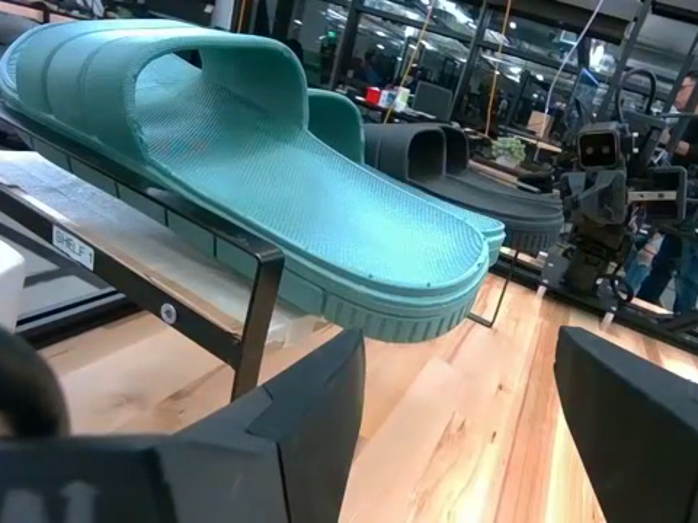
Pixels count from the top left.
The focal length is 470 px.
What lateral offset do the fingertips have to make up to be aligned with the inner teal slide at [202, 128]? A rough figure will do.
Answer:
Left by 113 mm.
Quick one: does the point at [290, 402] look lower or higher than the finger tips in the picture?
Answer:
Lower.
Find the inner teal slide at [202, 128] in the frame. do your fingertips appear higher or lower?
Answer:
Lower.
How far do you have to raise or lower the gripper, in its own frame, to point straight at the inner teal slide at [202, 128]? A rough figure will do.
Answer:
Up by 41 mm.
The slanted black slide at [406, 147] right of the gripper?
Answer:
No.
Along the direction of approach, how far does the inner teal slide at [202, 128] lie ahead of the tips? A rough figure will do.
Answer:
Approx. 132 mm.
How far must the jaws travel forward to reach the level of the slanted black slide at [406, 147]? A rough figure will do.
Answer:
Approx. 273 mm.
